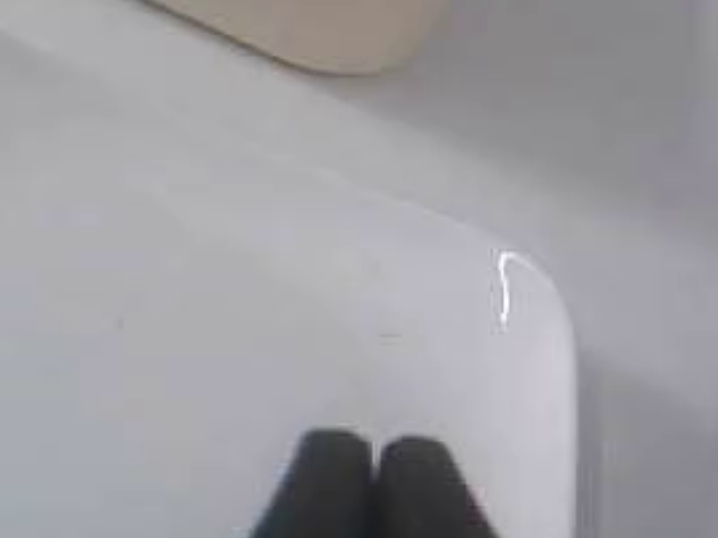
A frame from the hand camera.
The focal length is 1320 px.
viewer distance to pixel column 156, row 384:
13 in
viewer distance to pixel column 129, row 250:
15 in
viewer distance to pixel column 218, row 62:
18 in
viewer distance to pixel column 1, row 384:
13 in
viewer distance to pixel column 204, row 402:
14 in
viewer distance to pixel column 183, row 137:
16 in
